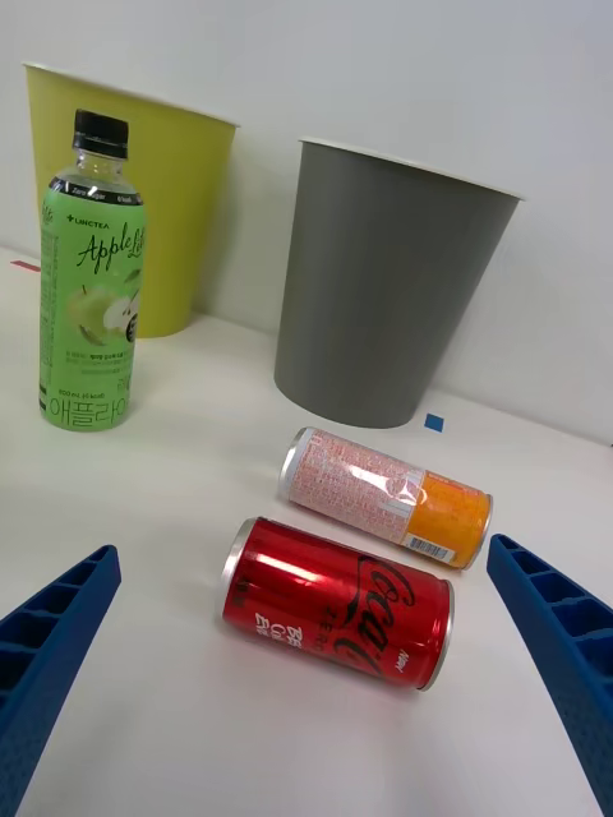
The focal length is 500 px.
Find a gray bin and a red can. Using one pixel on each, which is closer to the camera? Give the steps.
Gray bin: at (377, 276), depth ≈ 40.5 cm
Red can: at (395, 622), depth ≈ 22.0 cm
Compare the depths: 22.0 < 40.5
Closer: red can
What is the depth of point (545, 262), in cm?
53.3
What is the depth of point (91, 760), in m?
0.186
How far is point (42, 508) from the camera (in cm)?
29.1
